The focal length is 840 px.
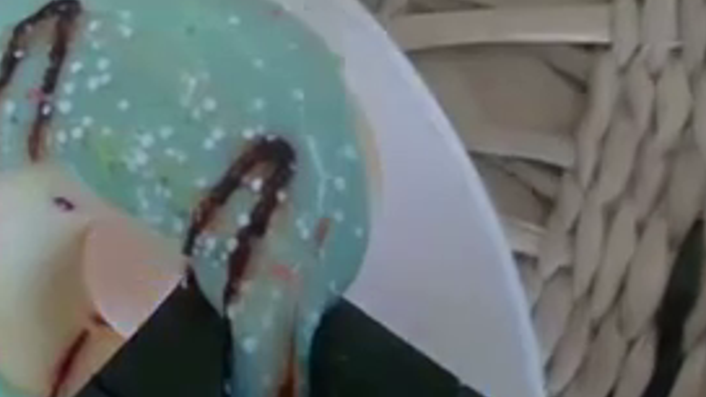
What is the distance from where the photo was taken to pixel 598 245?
0.138m

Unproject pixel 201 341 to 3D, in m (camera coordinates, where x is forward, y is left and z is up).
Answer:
(0.083, 0.015, -0.014)

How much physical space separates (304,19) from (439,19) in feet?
0.115

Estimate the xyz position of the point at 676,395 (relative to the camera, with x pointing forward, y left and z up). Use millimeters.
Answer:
(137, -46, -29)

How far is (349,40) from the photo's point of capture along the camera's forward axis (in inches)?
4.39

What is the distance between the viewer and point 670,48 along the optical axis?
0.454 feet

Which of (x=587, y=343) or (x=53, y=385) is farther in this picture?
(x=587, y=343)

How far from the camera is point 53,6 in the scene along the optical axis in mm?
108

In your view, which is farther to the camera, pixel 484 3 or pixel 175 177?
pixel 484 3

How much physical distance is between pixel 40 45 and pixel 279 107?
3.4cm

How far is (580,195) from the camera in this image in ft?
0.455

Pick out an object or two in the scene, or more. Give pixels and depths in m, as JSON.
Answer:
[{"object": "green-iced donut", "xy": [102, 240], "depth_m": 0.107}]

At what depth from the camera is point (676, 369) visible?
13.6 cm

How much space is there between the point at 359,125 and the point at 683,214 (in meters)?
0.058

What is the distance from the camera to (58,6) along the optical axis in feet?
0.353

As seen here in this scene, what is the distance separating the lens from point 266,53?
10.4cm
